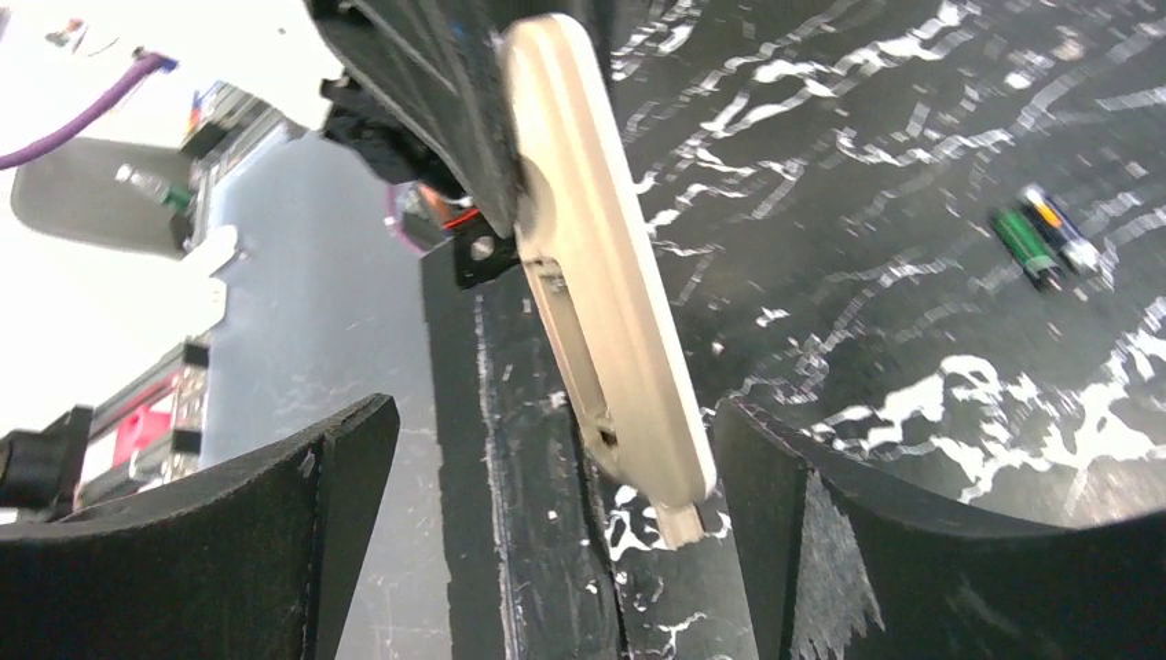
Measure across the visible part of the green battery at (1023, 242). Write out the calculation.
Actual size: about 4.3 cm
Opposite edges: (1001, 211), (1056, 289)
Apparent size = sqrt((1056 - 1001)^2 + (289 - 211)^2) = 95 px
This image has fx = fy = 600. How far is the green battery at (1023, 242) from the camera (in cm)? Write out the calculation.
Depth = focal length * actual size / apparent size = 600 * 4.3 / 95 = 27.2 cm
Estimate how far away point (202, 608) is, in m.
0.07
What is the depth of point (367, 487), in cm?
12.8
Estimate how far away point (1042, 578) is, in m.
0.05
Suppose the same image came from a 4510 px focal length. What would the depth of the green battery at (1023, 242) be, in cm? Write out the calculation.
Depth = focal length * actual size / apparent size = 4510 * 4.3 / 95 = 204.1 cm
